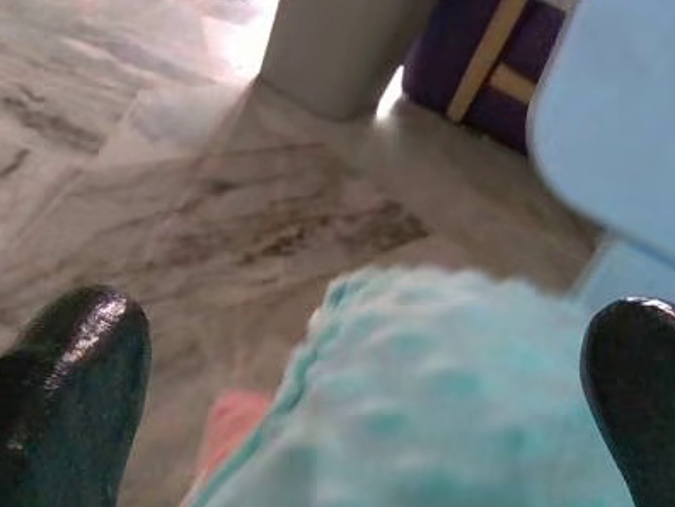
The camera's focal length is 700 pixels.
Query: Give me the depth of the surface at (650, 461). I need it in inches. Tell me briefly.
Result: Seen from the camera, the surface at (650, 461) lies at a depth of 3.4 in.
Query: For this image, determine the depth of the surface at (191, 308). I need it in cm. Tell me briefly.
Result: Relative to the camera, the surface at (191, 308) sits at a depth of 85.2 cm.
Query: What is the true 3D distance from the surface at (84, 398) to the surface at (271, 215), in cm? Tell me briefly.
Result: The surface at (271, 215) lies at a distance from the surface at (84, 398) of about 101.2 cm.
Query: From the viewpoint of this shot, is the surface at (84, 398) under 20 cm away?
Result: yes
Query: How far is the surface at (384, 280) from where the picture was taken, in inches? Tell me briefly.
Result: The z-distance from the camera to the surface at (384, 280) is 8.8 in.
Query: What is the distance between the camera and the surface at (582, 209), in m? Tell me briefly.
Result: The surface at (582, 209) appears at a camera distance of 0.282 m.
